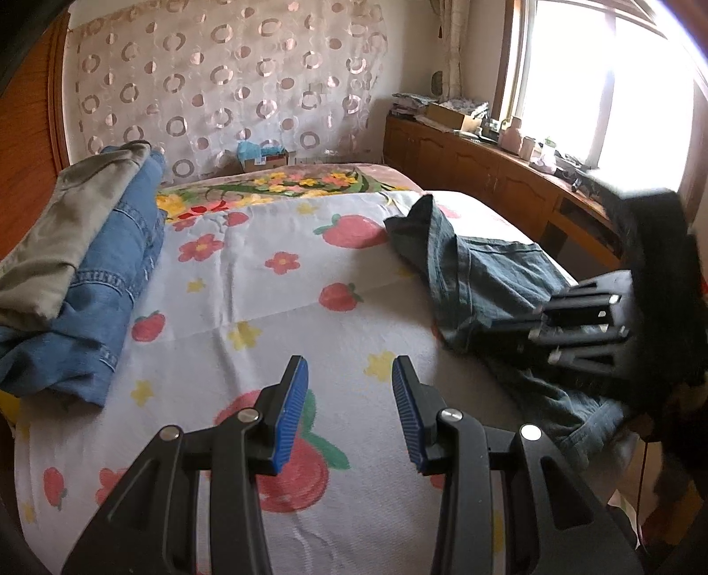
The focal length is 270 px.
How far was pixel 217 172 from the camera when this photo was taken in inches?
63.93

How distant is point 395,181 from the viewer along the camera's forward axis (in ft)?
4.06

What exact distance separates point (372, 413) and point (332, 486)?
0.05 metres

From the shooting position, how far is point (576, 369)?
10.3 cm

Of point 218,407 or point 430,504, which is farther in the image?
point 218,407

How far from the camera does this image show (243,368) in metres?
0.17

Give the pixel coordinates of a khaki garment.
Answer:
(67, 230)

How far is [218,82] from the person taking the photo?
119.4 centimetres

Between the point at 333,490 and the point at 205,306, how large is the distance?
6.75 inches

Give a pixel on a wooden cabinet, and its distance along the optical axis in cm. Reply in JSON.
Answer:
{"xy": [487, 168], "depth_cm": 126.2}

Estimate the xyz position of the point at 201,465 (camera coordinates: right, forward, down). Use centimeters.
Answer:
(-4.5, 6.0, 5.2)

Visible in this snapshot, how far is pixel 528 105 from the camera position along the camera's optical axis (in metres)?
1.24

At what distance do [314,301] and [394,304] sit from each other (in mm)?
68

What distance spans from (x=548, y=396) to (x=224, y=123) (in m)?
2.03

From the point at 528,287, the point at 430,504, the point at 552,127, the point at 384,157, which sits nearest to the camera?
the point at 430,504

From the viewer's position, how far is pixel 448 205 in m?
0.40

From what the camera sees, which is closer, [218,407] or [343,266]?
[218,407]

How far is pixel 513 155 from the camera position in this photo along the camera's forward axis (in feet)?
4.03

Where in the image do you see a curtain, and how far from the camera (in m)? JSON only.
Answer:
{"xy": [221, 80], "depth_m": 1.197}

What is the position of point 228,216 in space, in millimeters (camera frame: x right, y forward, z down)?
(-159, 315, -99)

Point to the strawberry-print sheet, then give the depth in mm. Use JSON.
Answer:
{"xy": [275, 310], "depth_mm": 211}
